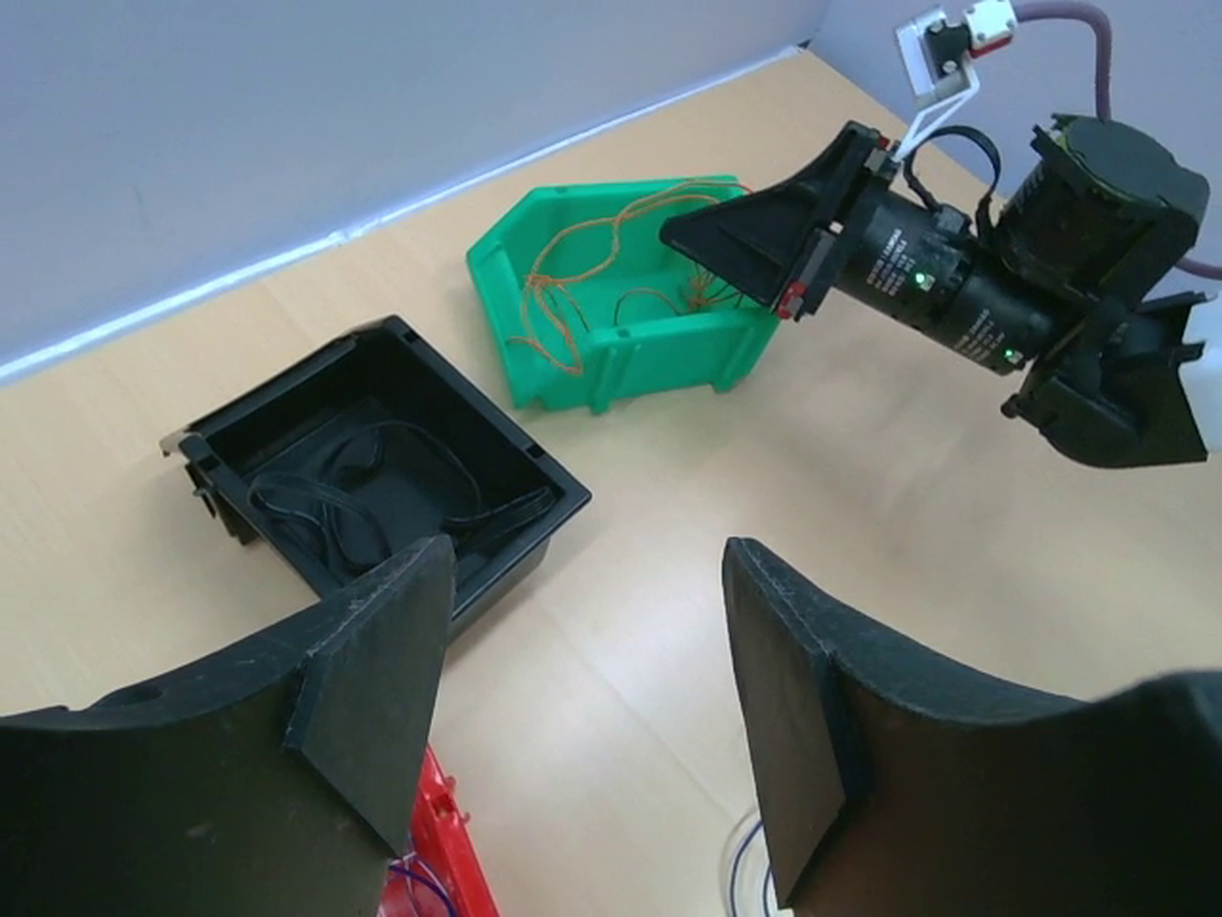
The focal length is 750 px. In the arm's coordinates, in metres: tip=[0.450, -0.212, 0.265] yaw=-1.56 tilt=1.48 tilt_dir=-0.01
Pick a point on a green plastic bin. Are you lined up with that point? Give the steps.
Green plastic bin: pixel (646, 348)
Where the gripper would land if lowered straight down: (507, 789)
Offset right in the picture ≈ 0.058 m
Offset up in the picture ≈ 0.229 m
Picture right, in the arm's axes = (cos(yaw), sin(yaw)) = (cos(-1.56), sin(-1.56)) = (0.011, -1.000)
Picture up, in the arm's axes = (-sin(yaw), cos(yaw)) = (1.000, 0.011)
Move = offset right · picture right + offset up · picture up = 0.058 · (0.011, -1.000) + 0.229 · (1.000, 0.011) = (0.230, -0.055) m
Target = tip + move = (0.450, -0.212) + (0.230, -0.055) = (0.680, -0.267) m
Length of the move = √(0.230² + (-0.055)²) = 0.236 m
Lined up (within 0.02 m)? 0.236 ≥ 0.02, so no
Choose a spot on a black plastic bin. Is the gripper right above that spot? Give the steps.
Black plastic bin: pixel (367, 449)
Where the gripper would land if lowered straight down: (507, 789)
Offset right in the picture ≈ -0.092 m
Offset up in the picture ≈ 0.173 m
Picture right, in the arm's axes = (cos(yaw), sin(yaw)) = (cos(-1.56), sin(-1.56)) = (0.011, -1.000)
Picture up, in the arm's axes = (-sin(yaw), cos(yaw)) = (1.000, 0.011)
Move = offset right · picture right + offset up · picture up = -0.092 · (0.011, -1.000) + 0.173 · (1.000, 0.011) = (0.172, 0.094) m
Target = tip + move = (0.450, -0.212) + (0.172, 0.094) = (0.622, -0.118) m
Length of the move = √(0.172² + 0.094²) = 0.196 m
Lined up (within 0.02 m)? 0.196 ≥ 0.02, so no
